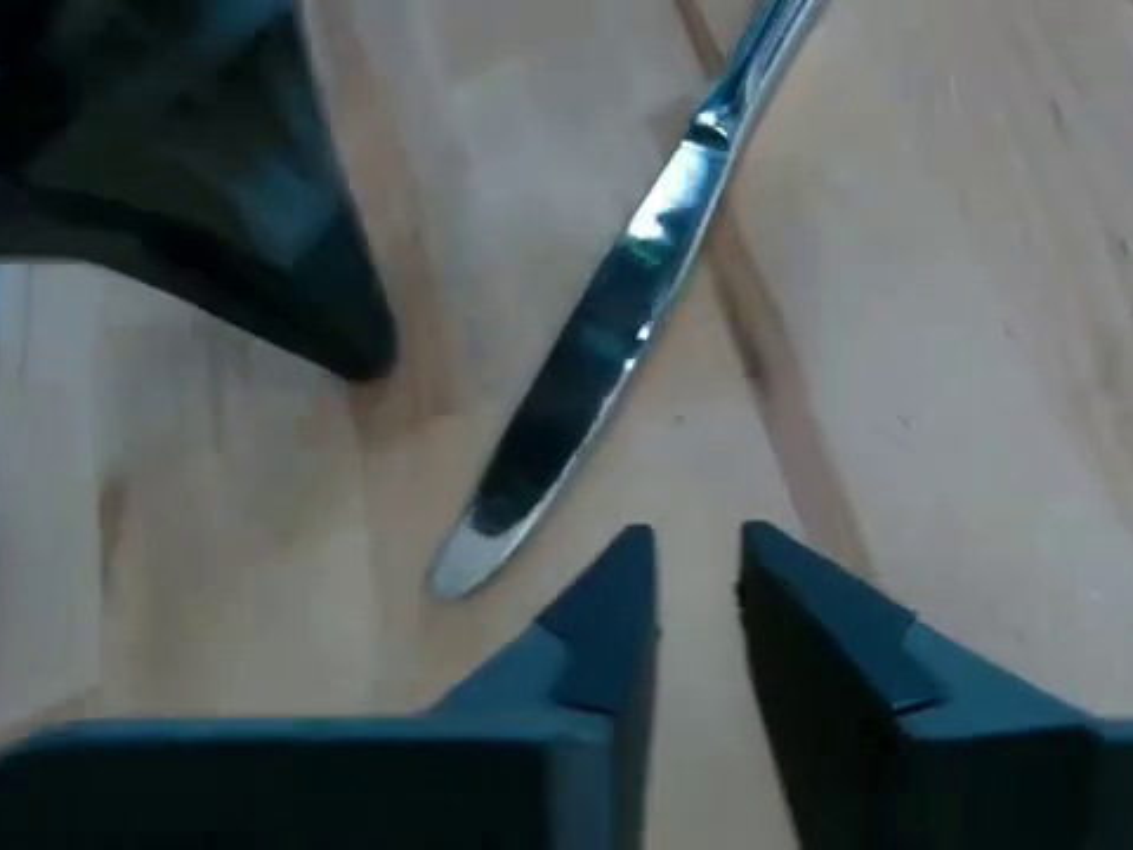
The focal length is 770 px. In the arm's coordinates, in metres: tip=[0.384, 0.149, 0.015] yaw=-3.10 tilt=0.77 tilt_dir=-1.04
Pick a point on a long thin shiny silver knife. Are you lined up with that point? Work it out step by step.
Long thin shiny silver knife: at (624, 305)
Where the gripper would land if it went straight down: (756, 575)
Gap right in the image ≈ -0.024 m
Gap up in the image ≈ 0.054 m
Image right, in the arm's axes = (cos(yaw), sin(yaw)) = (cos(-3.10), sin(-3.10)) = (-0.999, -0.042)
Image up, in the arm's axes = (-sin(yaw), cos(yaw)) = (0.042, -0.999)
Move = gap right · image right + gap up · image up = -0.024 · (-0.999, -0.042) + 0.054 · (0.042, -0.999) = (0.026, -0.053) m
New position = tip + move = (0.384, 0.149) + (0.026, -0.053) = (0.410, 0.096) m
Distance to move = √(0.026² + (-0.053)²) = 0.059 m
Lined up (within 0.02 m)? 0.059 ≥ 0.02, so no
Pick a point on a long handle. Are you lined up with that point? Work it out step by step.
Long handle: at (770, 36)
Where the gripper would land if it went straight down: (756, 575)
Gap right in the image ≈ 0.009 m
Gap up in the image ≈ 0.111 m
Image right, in the arm's axes = (cos(yaw), sin(yaw)) = (cos(-3.10), sin(-3.10)) = (-0.999, -0.042)
Image up, in the arm's axes = (-sin(yaw), cos(yaw)) = (0.042, -0.999)
Move = gap right · image right + gap up · image up = 0.009 · (-0.999, -0.042) + 0.111 · (0.042, -0.999) = (-0.004, -0.111) m
New position = tip + move = (0.384, 0.149) + (-0.004, -0.111) = (0.380, 0.038) m
Distance to move = √((-0.004)² + (-0.111)²) = 0.111 m
Lined up (within 0.02 m)? 0.111 ≥ 0.02, so no
